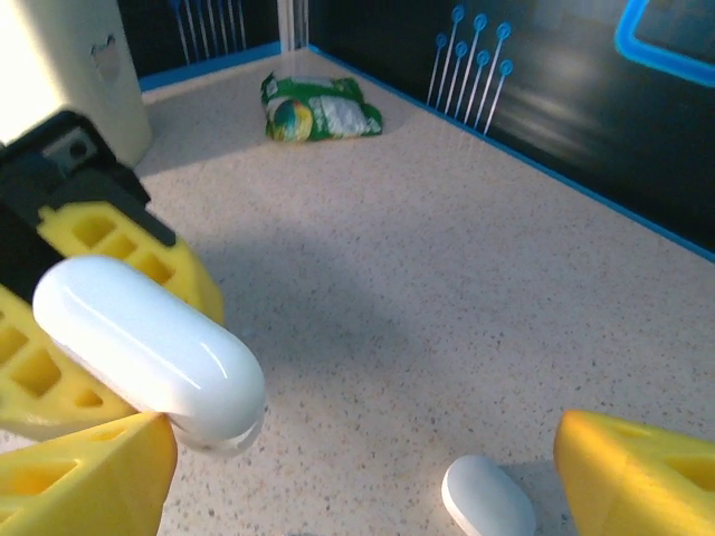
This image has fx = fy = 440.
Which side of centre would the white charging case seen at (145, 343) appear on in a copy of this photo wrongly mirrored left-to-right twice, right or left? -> left
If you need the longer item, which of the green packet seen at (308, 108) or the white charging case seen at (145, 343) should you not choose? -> the white charging case
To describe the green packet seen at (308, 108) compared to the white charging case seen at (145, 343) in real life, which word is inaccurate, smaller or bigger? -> smaller
